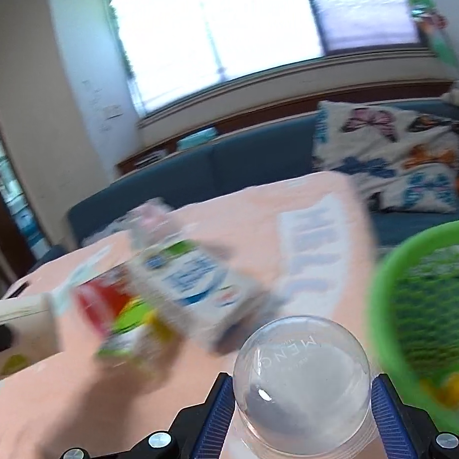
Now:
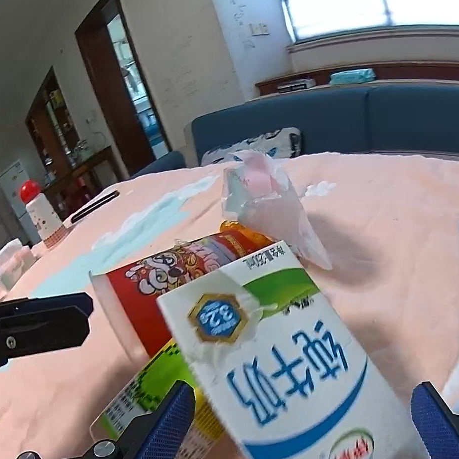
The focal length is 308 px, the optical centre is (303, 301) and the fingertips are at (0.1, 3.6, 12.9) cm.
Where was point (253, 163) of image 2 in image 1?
[146, 214]
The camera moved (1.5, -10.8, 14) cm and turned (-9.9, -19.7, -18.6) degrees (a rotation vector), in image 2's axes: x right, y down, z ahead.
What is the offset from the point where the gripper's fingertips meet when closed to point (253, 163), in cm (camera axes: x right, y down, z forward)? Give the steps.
Same point in image 1: (146, 214)
Lens distortion: too large to triangulate
Depth by eye ≈ 22.4 cm
Right of the camera ≈ -3.9 cm
Down from the camera ≈ -11.0 cm
From the fingertips = (right, down, depth) - fingertips = (-3.9, -11.0, 22.4) - (0.1, 3.6, 12.9) = (-4.0, -14.6, 9.5) cm
Is that point where the fingertips would close? no
